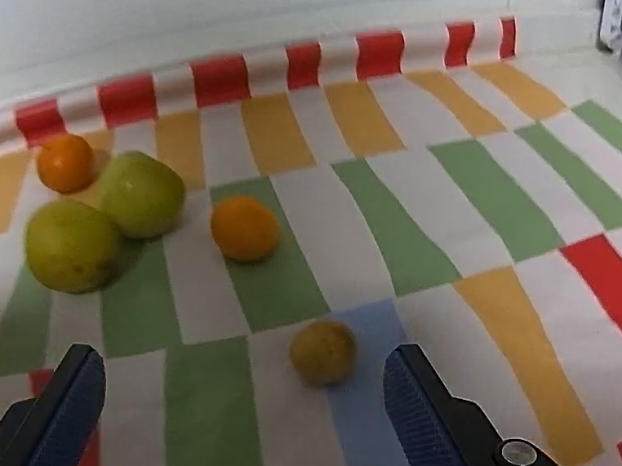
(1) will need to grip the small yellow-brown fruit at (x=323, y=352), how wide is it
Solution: 27 mm
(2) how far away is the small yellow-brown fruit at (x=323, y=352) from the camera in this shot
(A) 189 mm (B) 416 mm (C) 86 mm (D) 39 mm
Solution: (A) 189 mm
